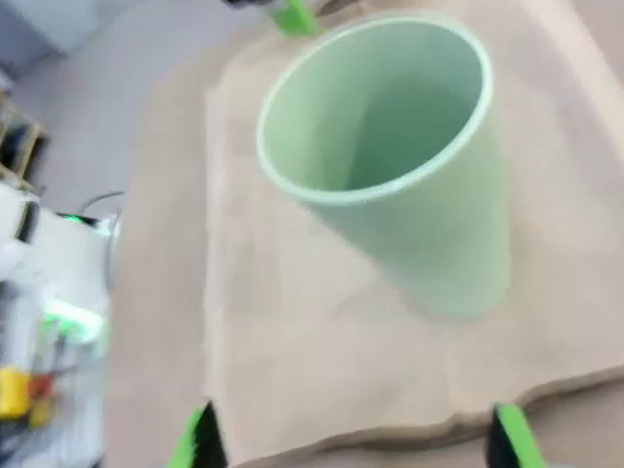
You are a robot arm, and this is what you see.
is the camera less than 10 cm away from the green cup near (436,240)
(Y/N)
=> N
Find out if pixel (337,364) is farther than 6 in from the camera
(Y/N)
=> Y
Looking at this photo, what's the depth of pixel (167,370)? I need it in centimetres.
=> Maybe 36.8 cm.
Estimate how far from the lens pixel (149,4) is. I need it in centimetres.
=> 326.4 cm or so.
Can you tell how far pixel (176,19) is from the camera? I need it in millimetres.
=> I'd say 2831 mm.
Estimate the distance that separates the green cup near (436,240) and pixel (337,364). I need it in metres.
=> 0.138 m
